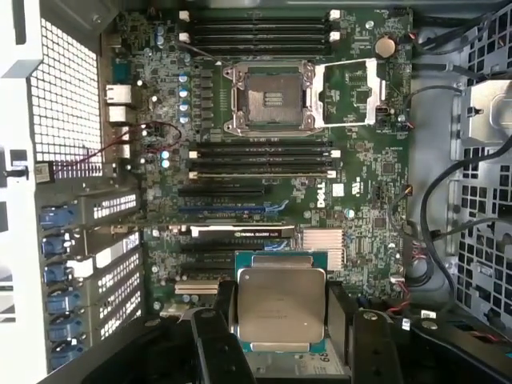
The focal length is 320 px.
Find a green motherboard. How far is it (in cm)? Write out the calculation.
Pixel: (283, 154)
Edge pixels: (144, 163), (407, 151)
Apparent size = √((407 − 144)² + (163 − 151)²) = 263 px
Actual size ≈ 27.7 cm
Distance = focal length × actual size / apparent size = 320 × 27.7 / 263 = 33.7 cm
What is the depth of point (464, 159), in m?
0.314
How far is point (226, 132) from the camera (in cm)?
32.9
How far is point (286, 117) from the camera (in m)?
0.326
